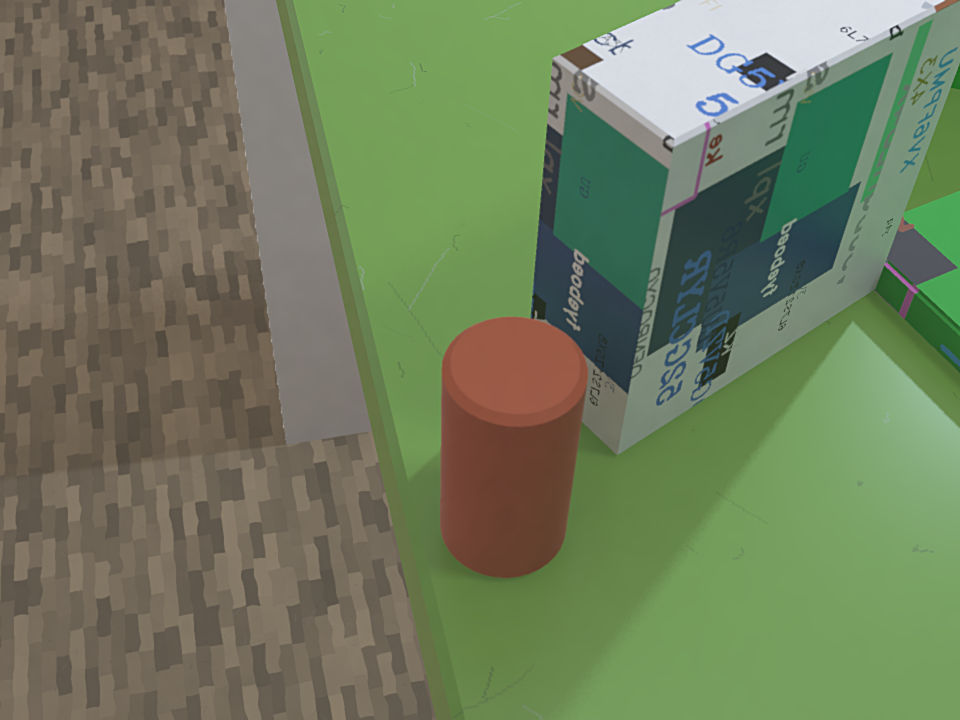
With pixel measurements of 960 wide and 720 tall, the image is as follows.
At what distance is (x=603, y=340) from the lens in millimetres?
237

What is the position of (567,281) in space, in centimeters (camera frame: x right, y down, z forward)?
(1.7, -1.5, 23.8)

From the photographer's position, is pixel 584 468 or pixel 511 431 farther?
pixel 584 468

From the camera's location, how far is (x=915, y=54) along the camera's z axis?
227 mm

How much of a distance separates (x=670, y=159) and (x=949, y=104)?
17.4 cm

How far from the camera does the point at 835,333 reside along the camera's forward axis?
0.279 m

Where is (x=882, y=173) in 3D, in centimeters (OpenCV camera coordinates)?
(8.1, -3.7, 25.0)

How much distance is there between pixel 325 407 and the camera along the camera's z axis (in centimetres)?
110.5

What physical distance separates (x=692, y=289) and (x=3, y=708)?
0.875 metres

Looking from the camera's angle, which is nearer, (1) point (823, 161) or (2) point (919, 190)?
(1) point (823, 161)

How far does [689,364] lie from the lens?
0.248 metres

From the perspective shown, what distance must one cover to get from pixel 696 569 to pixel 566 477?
0.123 ft

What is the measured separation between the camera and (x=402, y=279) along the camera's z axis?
28.6cm

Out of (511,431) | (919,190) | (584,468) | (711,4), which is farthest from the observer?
(919,190)

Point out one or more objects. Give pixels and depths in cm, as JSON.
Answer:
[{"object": "cylinder", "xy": [509, 443], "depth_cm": 20.2}]

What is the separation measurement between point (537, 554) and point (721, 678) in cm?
3.9

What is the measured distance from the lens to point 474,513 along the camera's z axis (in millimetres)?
220

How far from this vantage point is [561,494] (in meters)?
0.220
